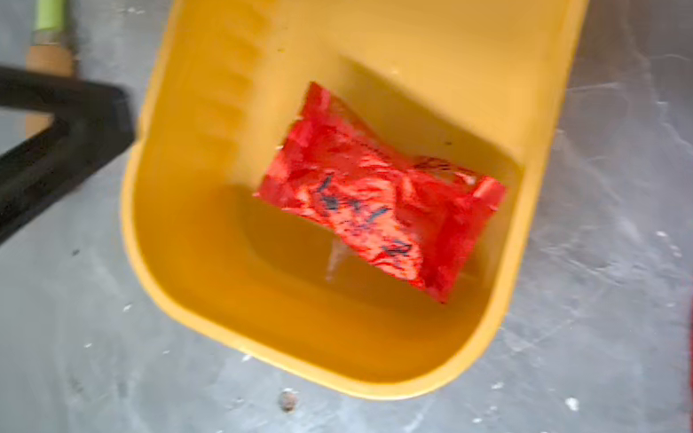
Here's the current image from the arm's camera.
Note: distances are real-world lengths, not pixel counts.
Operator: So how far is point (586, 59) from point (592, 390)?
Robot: Around 5.3 in
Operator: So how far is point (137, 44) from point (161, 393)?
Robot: Around 6.9 in
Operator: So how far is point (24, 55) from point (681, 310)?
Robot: Around 14.8 in
